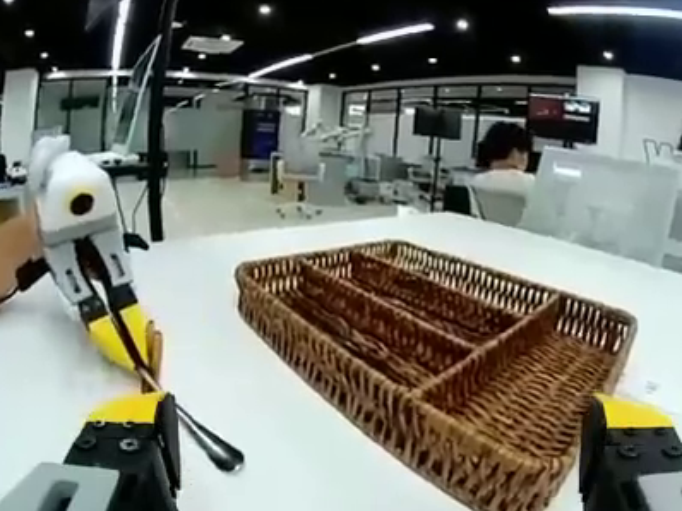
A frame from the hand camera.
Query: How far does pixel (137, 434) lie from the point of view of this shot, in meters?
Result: 0.070 m
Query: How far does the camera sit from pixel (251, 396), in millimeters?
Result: 253 mm
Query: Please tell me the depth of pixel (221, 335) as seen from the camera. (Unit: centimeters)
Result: 33.6 cm
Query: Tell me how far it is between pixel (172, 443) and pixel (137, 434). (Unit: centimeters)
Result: 1.7 cm
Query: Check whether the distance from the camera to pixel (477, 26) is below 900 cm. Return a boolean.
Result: true
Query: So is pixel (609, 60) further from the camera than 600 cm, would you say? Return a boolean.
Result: false
